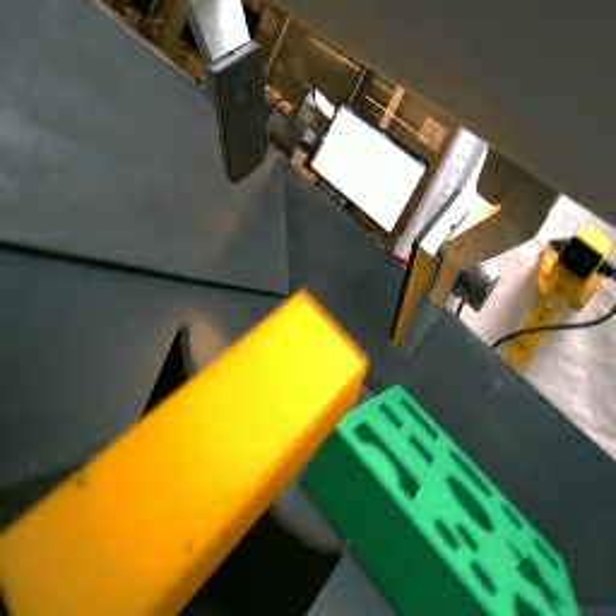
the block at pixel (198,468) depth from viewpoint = 5.8in
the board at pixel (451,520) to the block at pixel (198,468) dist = 9.7in
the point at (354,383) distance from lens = 7.4in
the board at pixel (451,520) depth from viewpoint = 12.1in
